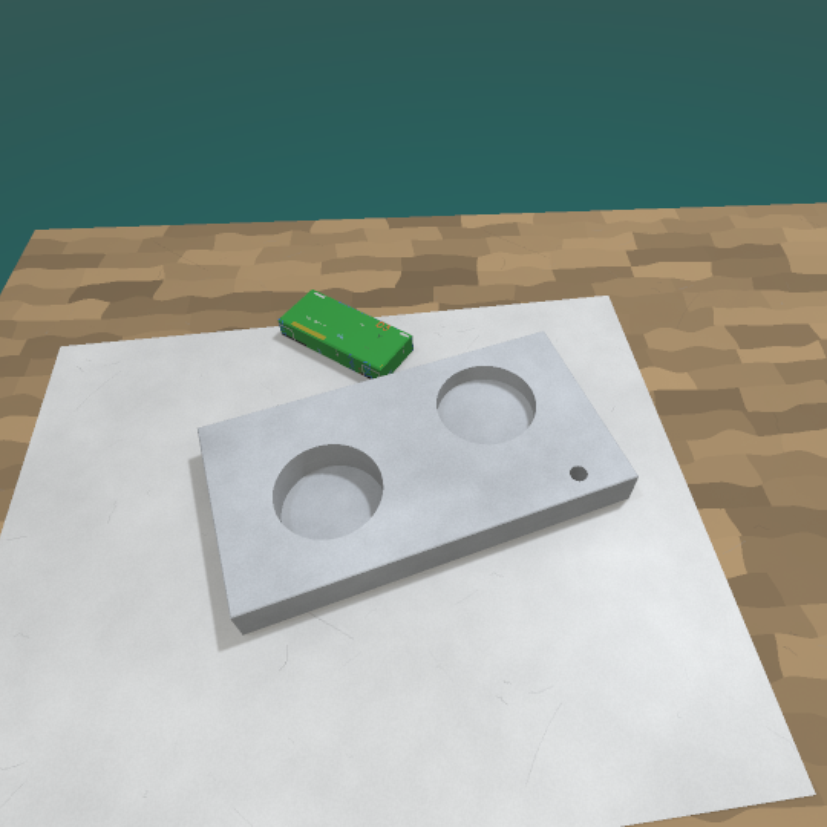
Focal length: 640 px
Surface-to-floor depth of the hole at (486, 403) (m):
0.010
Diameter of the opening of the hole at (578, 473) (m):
0.007
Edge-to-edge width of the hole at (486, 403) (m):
0.044
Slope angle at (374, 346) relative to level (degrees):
0
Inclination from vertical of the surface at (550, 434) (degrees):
90
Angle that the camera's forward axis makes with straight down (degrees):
37
